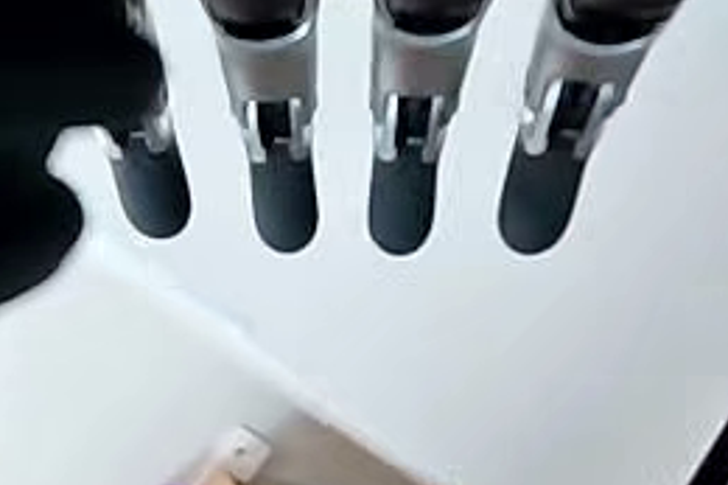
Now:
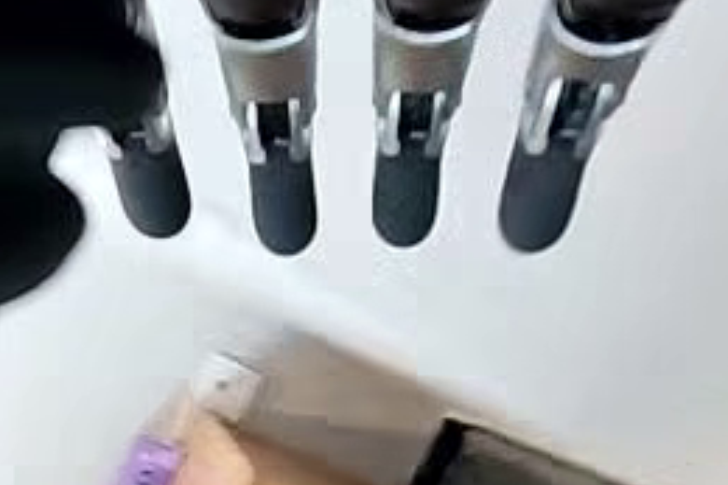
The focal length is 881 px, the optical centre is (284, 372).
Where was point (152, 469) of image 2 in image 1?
out of view
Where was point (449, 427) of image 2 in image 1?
out of view
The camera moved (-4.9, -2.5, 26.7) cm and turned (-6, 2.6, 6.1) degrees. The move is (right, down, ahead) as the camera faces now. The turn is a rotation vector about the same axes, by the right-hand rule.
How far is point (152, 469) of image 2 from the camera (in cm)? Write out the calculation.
Match in image 1: out of view, so can't triangulate
Estimated depth: about 109.0 cm
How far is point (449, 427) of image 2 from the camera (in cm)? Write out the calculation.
Match in image 1: out of view, so can't triangulate
Estimated depth: about 130.0 cm
